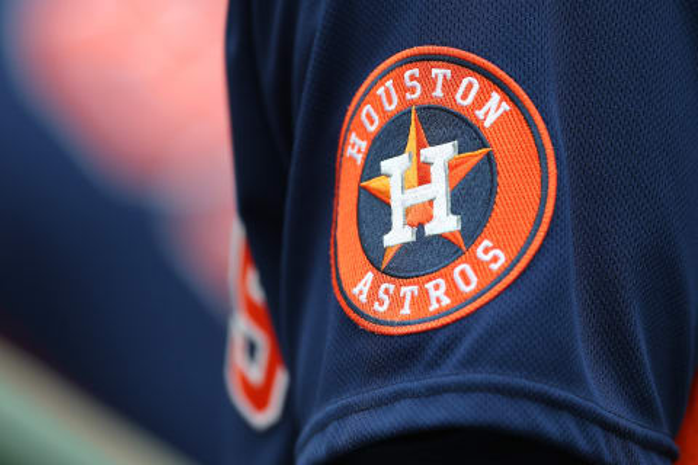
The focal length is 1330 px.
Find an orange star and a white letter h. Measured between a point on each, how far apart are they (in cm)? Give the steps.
Orange star: at (420, 179), depth: about 45.7 cm
White letter h: at (420, 193), depth: about 45.6 cm
Gap across the image: about 0.5 cm
Depth gap = 45.7 - 45.6 = 0.1 cm
Distance = sqrt(gap across the image^2 + depth gap^2) = sqrt(0.5^2 + 0.1^2) = 0.5 cm
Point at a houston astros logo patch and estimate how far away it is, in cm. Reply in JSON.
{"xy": [436, 189], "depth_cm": 45.2}
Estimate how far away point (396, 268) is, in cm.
45.5
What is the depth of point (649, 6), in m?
0.464
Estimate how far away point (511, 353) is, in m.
0.432
